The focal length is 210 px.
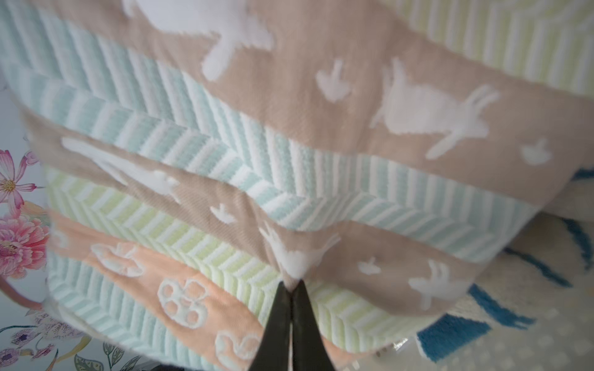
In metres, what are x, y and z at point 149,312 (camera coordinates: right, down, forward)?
(-0.070, 0.063, 0.104)

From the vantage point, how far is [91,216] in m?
0.095

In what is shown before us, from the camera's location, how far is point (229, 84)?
5.7cm

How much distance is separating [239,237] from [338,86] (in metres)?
0.071

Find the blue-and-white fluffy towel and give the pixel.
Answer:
[520, 289]

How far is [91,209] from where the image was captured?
9.2cm

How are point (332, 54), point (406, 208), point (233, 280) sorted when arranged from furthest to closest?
1. point (233, 280)
2. point (406, 208)
3. point (332, 54)

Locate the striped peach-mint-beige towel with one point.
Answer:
(290, 145)

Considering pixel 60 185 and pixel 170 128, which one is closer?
pixel 170 128

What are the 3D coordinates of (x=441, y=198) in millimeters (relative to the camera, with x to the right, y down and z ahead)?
(55, 7, 76)

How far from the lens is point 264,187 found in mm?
76

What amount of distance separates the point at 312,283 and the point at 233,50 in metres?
0.092

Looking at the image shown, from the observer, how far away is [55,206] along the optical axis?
3.70 inches

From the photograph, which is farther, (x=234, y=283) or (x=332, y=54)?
(x=234, y=283)

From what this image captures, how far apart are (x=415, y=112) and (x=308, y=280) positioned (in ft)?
0.249

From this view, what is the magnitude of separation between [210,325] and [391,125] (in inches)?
4.61

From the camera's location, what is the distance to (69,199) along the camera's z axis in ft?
0.299

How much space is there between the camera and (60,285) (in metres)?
0.103

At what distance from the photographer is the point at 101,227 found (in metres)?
0.097
